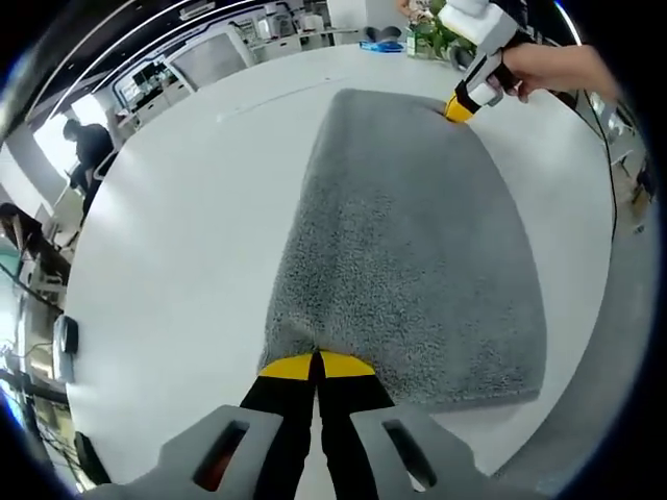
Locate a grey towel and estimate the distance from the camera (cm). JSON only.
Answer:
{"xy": [412, 250], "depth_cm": 13.4}

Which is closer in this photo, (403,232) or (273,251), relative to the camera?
(403,232)

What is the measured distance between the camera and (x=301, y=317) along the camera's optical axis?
0.118 m

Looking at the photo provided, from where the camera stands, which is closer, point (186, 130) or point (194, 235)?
point (194, 235)

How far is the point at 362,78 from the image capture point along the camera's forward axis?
0.347 meters

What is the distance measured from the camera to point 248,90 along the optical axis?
41.6 centimetres

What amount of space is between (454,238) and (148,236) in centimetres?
31.4

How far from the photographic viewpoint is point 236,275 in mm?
160

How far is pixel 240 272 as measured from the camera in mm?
161

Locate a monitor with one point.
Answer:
(208,57)

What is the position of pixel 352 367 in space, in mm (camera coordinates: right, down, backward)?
(12, 52, -91)

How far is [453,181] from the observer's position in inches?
6.32

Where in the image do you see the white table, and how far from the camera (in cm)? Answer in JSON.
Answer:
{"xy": [178, 240], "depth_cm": 19.1}

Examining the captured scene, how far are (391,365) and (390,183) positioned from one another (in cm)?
12.8

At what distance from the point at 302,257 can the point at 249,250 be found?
5.8 centimetres

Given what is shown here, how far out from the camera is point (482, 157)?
0.580 feet

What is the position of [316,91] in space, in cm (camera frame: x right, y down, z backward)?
(-1.7, -30.0, -32.8)

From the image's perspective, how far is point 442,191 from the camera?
15.6 cm

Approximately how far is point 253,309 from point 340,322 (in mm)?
65

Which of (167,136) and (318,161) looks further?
(167,136)
